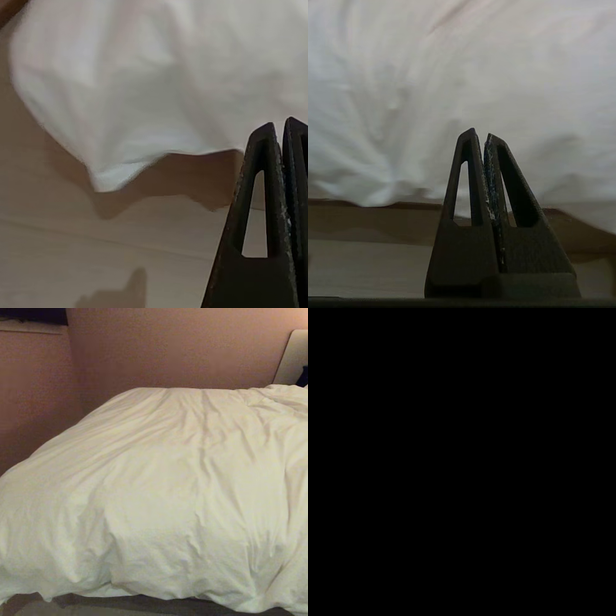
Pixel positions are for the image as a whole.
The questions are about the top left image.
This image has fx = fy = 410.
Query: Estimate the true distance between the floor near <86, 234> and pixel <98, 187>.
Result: 30.8 cm
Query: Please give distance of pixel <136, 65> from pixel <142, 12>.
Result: 5.6 cm
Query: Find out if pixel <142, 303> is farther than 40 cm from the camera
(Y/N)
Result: Y
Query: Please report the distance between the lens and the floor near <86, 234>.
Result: 86.4 cm
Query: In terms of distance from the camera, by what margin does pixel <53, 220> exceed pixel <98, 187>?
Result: 31.5 cm
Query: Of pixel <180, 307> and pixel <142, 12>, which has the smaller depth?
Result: Pixel <142, 12>
